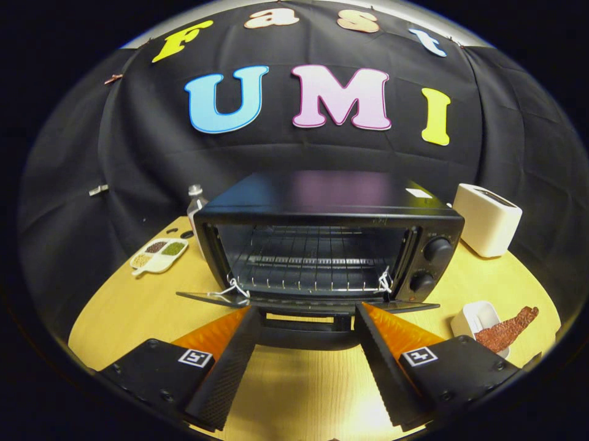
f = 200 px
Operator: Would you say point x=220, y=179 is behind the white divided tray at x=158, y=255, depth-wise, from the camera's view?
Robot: yes
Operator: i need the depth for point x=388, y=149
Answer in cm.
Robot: 67.2 cm or so.
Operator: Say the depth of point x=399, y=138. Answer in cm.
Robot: Approximately 64.7 cm.
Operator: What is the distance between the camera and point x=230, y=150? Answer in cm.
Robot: Roughly 69.6 cm.
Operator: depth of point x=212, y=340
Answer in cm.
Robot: Somewhere near 8.7 cm.
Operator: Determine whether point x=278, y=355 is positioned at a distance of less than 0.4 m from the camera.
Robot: yes
